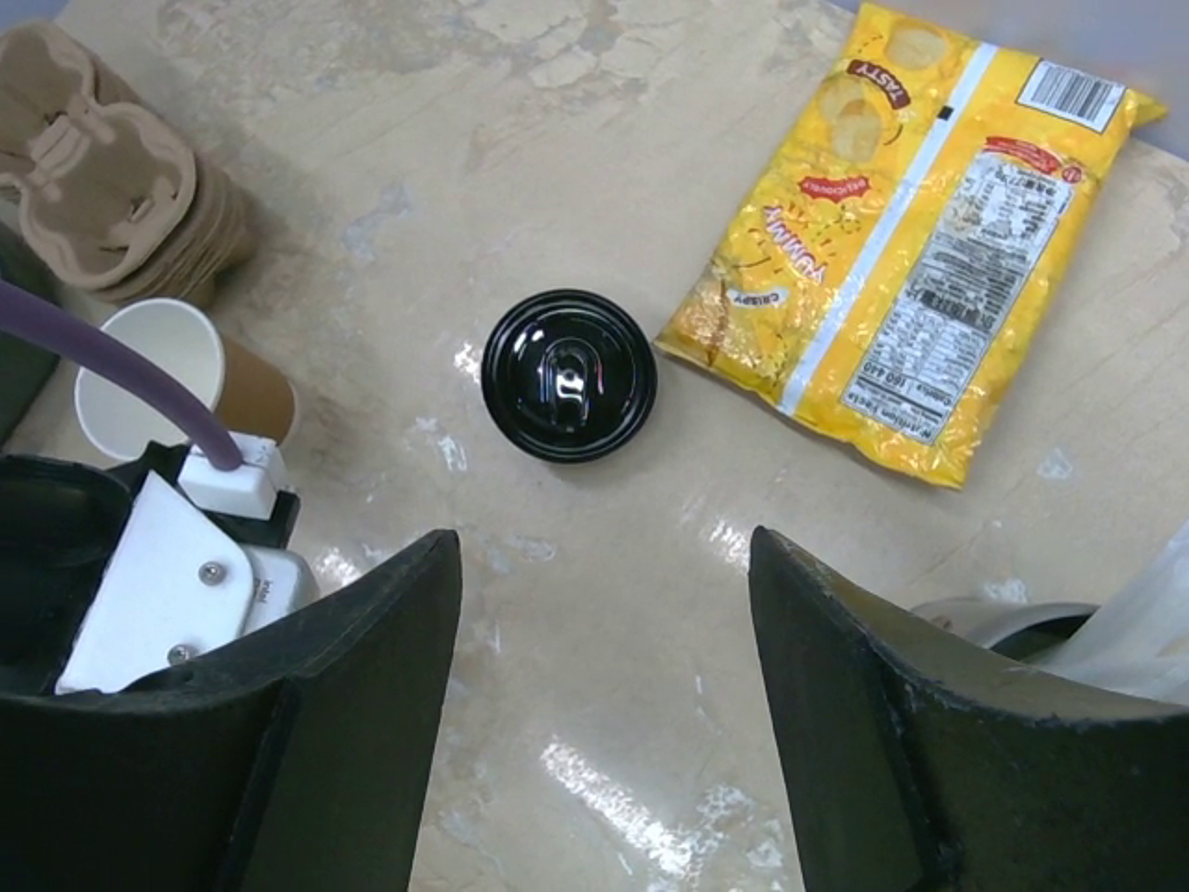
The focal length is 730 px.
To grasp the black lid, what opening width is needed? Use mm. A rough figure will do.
91 millimeters.

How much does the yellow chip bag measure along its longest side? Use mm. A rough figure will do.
223 millimeters.

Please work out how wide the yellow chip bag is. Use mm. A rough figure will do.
158 millimeters.

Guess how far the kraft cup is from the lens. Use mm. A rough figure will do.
383 millimeters.

